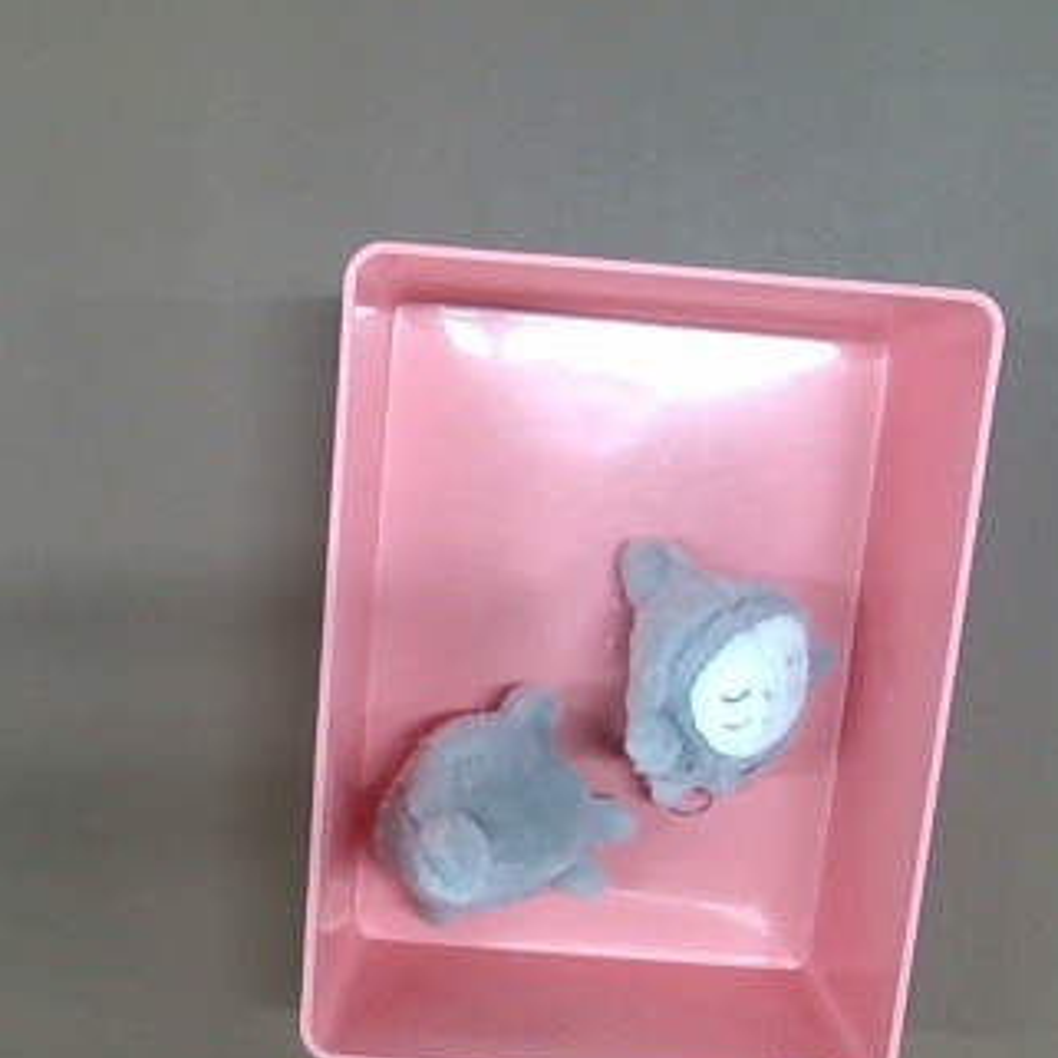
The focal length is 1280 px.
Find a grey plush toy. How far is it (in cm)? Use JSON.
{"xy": [489, 822], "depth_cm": 52.6}
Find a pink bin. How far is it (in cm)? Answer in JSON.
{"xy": [548, 410], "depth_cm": 56.2}
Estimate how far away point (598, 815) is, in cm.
57.1
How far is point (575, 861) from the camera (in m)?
0.588
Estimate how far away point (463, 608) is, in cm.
58.0
